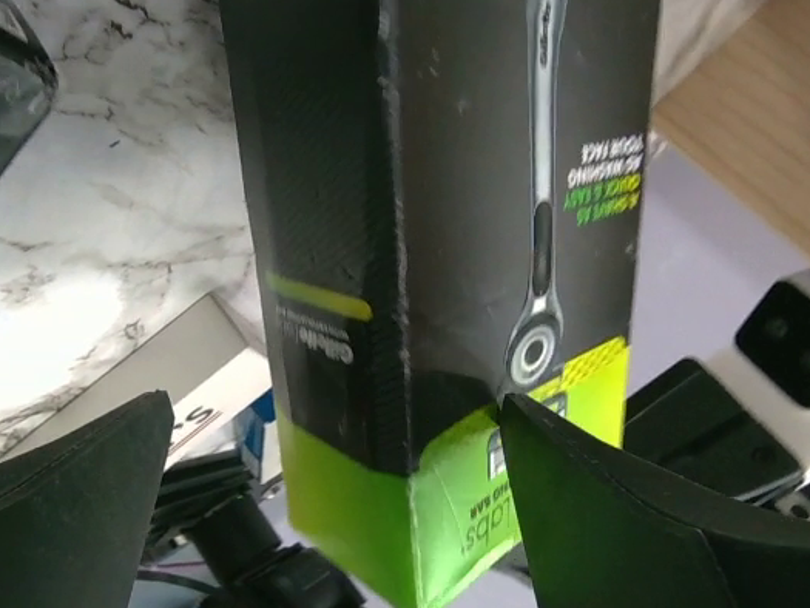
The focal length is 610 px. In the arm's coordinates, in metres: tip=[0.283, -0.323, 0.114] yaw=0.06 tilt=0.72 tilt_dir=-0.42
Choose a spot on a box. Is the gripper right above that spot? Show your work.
Box: at (442, 111)
Where the gripper would land: (333, 407)
Offset right in the picture ≈ 0.042 m
Offset up in the picture ≈ 0.057 m
Picture right, in the arm's axes = (cos(yaw), sin(yaw)) = (cos(0.06), sin(0.06)) = (0.998, 0.060)
Picture up, in the arm's axes = (-sin(yaw), cos(yaw)) = (-0.060, 0.998)
Move = offset right · picture right + offset up · picture up = 0.042 · (0.998, 0.060) + 0.057 · (-0.060, 0.998) = (0.038, 0.059) m
Goal = tip + move = (0.283, -0.323) + (0.038, 0.059) = (0.321, -0.264) m
Distance to move = √(0.038² + 0.059²) = 0.070 m
Lined up (within 0.02 m)? 0.070 ≥ 0.02, so no
